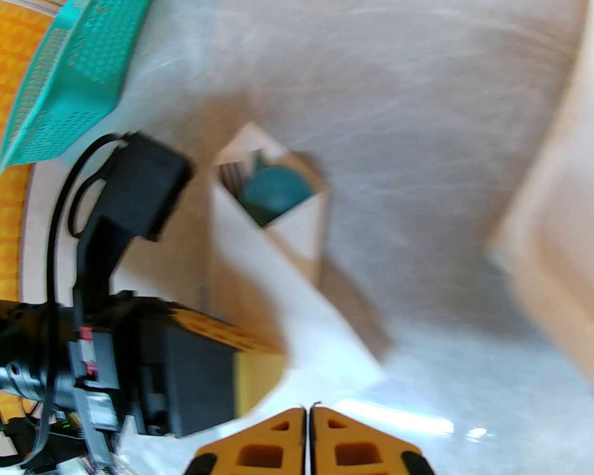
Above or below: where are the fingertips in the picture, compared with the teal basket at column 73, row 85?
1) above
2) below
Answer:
2) below
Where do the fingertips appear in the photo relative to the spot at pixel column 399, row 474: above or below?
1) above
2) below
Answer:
1) above
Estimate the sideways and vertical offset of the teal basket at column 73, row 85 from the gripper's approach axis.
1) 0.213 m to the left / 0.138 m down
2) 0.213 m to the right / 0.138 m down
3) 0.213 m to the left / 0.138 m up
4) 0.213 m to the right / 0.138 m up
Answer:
3) 0.213 m to the left / 0.138 m up
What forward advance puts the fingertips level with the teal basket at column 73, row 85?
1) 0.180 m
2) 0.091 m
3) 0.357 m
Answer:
1) 0.180 m
